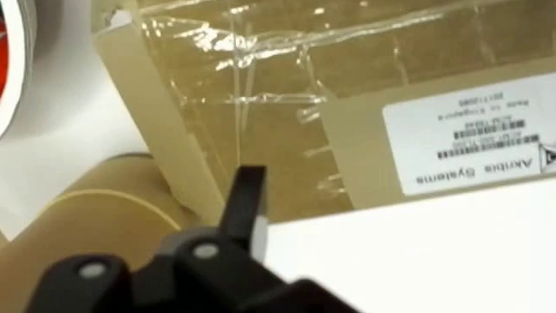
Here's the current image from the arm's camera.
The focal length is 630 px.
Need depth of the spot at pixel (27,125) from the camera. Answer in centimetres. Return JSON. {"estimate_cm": 36.0}
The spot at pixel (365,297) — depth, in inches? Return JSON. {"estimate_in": 14.6}
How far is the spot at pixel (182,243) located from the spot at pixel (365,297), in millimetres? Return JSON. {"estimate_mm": 269}
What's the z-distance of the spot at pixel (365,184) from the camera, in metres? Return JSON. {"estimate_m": 0.274}
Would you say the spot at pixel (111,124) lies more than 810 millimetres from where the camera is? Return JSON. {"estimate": false}
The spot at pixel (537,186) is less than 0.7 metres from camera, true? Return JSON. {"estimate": true}
